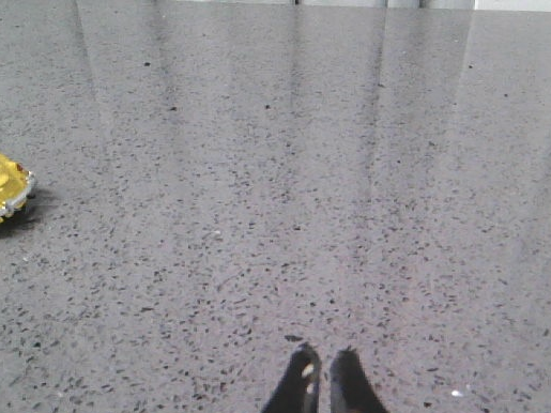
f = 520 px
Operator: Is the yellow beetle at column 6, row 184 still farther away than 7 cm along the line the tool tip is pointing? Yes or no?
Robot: Yes
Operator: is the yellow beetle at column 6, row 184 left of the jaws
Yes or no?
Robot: Yes
